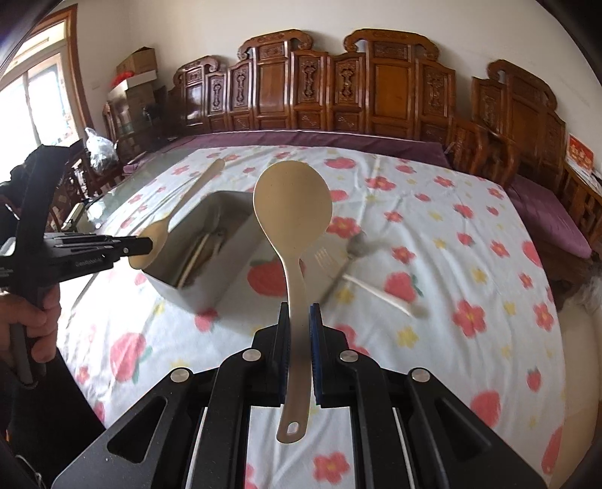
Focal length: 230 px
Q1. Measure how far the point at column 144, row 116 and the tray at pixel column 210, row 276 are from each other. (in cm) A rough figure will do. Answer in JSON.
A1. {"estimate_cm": 193}

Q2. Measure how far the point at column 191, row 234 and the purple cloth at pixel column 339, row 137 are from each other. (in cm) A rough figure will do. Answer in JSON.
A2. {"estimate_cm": 95}

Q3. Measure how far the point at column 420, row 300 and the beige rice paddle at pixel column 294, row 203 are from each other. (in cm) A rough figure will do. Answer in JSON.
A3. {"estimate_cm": 22}

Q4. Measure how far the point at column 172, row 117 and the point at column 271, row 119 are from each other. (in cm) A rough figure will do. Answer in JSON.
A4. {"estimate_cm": 102}

